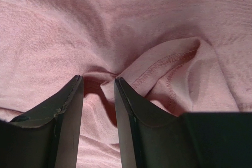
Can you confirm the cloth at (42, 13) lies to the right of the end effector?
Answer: No
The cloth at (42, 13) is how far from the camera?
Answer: 15.6 centimetres or so.
